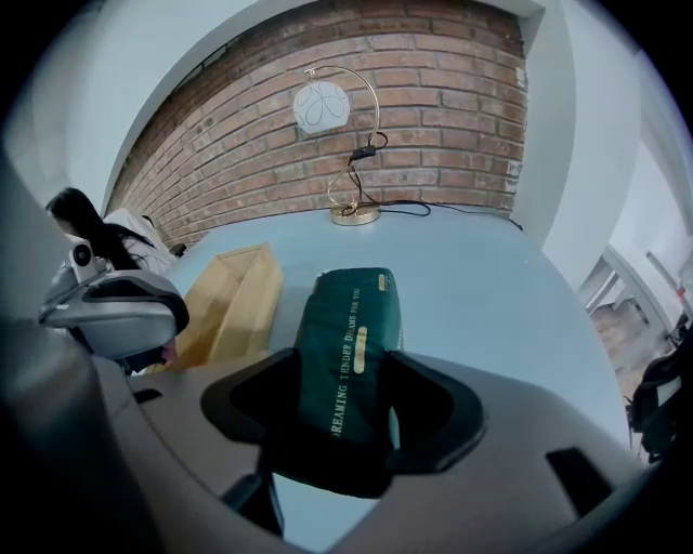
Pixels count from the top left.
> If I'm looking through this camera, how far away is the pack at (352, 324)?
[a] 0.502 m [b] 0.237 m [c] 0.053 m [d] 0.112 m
[d] 0.112 m
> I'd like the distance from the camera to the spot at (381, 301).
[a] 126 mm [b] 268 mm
[a] 126 mm
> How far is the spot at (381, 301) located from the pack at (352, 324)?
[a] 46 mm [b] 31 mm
[b] 31 mm
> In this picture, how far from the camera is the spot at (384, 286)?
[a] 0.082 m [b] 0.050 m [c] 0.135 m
[c] 0.135 m
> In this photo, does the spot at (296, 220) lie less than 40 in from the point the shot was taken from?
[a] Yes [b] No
[a] Yes
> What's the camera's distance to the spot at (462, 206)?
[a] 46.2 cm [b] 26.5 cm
[a] 46.2 cm
